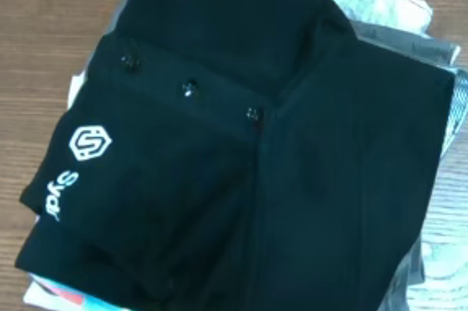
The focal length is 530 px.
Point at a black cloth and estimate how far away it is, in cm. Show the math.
Pixel: (235, 225)
Edge pixels: (79, 95), (421, 224)
Size in pixels = sqrt((421 - 79)^2 + (224 - 95)^2) = 366 px
True size ≈ 21.2 cm
Distance from the camera = focal length * true size / size in pixels = 530 * 21.2 / 366 = 30.7 cm
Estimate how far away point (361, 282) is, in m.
0.287
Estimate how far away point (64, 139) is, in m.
0.306
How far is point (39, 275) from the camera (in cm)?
30.0
